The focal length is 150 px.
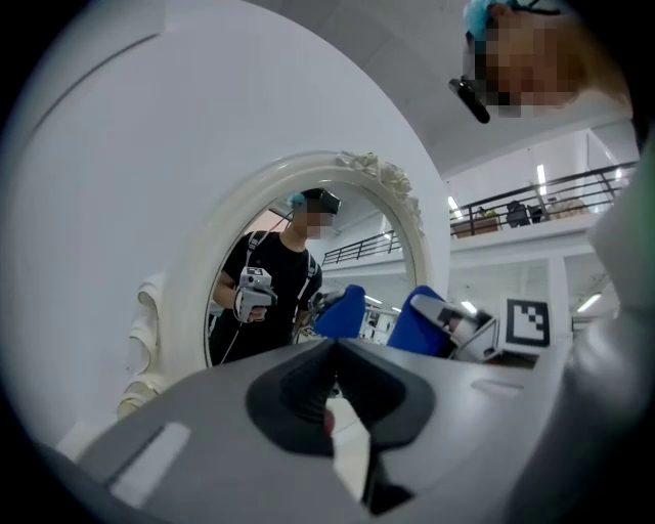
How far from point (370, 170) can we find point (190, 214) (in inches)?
13.01

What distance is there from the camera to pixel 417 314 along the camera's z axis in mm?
203

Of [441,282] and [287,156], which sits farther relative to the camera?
[441,282]

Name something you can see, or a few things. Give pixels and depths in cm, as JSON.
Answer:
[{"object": "cloth", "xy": [419, 316], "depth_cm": 20.0}]

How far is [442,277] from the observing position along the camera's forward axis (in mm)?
533

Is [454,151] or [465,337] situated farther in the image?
[454,151]

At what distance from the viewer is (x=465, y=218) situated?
7.652 feet

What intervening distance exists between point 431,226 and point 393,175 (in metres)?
0.305

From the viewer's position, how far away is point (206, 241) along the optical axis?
0.158 meters

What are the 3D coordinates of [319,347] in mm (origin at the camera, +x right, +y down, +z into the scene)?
(-8, 55, 94)

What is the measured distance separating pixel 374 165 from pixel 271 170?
218mm

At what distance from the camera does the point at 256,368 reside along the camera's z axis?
6.1 cm

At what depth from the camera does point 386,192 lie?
33.9 centimetres

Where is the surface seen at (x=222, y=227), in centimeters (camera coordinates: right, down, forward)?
(-13.5, -4.5, 16.7)

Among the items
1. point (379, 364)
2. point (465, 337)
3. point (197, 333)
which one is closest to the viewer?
point (379, 364)

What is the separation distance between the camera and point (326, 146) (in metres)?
0.262

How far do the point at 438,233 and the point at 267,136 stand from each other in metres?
0.646

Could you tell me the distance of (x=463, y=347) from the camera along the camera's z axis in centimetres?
11.4
